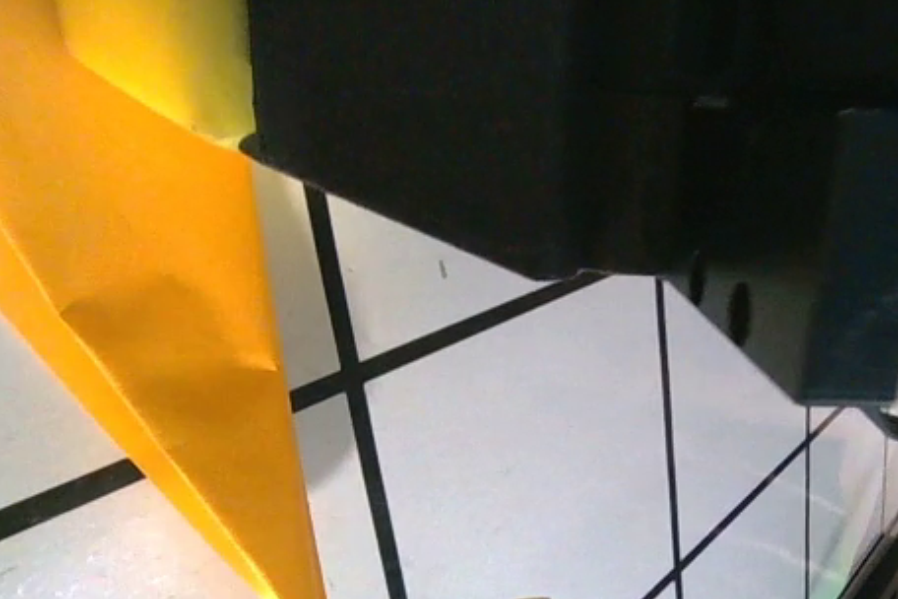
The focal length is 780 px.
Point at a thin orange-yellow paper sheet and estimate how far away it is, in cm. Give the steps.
Pixel: (99, 221)
Edge pixels: (29, 340), (250, 190)
Size in pixels = sqrt((250 - 29)^2 + (340 - 190)^2) = 267 px
True size: about 3.6 cm
Depth = focal length * true size / size in pixels = 780 * 3.6 / 267 = 10.5 cm
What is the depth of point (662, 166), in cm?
8.4
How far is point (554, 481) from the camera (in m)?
0.186
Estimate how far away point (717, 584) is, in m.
0.263
